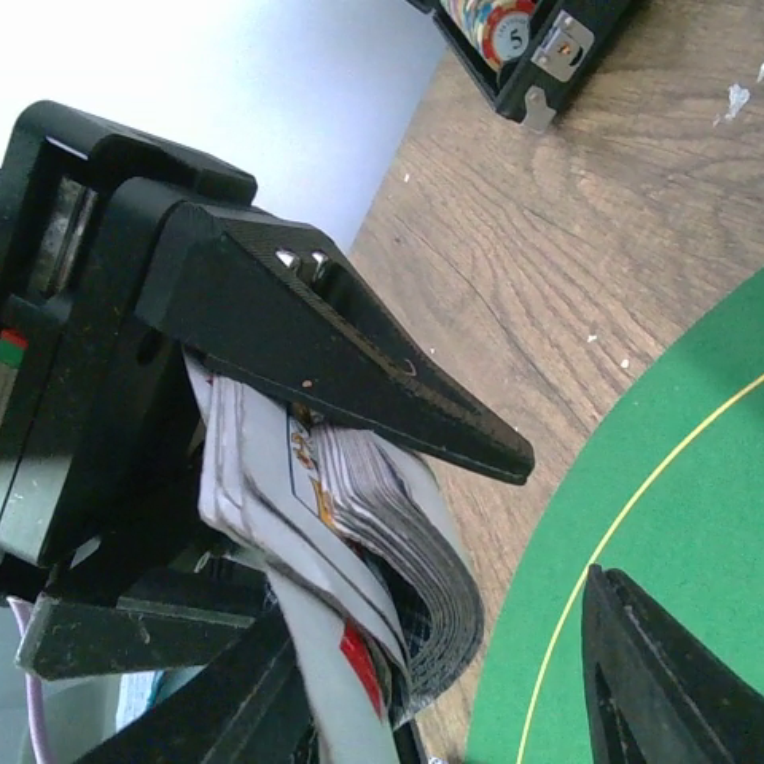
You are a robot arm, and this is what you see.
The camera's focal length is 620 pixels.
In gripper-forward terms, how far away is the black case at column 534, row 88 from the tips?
29 cm
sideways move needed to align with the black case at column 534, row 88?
right: 3 cm
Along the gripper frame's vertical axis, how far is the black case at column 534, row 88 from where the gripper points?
up: 7 cm
